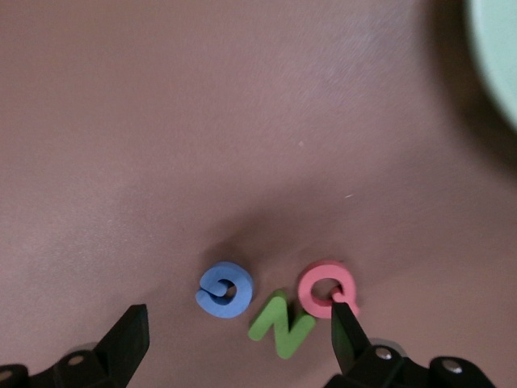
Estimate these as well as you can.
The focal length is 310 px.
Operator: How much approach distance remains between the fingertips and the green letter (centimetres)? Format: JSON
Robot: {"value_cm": 1.5}
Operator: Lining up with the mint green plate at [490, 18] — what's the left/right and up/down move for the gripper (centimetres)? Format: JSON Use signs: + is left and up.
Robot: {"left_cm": -11.7, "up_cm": 14.3}
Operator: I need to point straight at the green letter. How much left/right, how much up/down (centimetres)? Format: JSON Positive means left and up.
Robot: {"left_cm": -1.9, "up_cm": -1.0}
